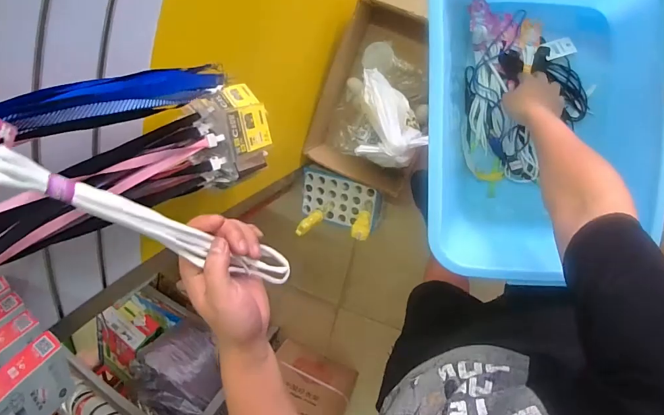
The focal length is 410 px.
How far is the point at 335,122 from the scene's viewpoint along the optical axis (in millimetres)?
1319

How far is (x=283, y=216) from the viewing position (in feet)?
5.179

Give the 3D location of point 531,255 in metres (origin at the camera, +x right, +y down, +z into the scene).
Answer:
(0.283, 0.073, 0.529)

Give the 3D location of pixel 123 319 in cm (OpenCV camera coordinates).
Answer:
(-119.2, 61.5, 197.2)

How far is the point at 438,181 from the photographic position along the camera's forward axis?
54.3cm

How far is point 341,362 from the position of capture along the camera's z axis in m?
1.745

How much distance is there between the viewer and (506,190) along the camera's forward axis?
74.4 centimetres

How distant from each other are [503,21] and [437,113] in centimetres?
28.1

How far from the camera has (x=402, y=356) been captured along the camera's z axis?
0.716m

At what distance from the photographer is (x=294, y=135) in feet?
3.932

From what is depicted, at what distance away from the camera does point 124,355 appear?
2588mm

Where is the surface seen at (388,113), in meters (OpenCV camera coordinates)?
(0.147, -0.250, 1.043)

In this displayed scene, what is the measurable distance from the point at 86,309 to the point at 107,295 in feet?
0.162

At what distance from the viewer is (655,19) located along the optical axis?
36.8 centimetres
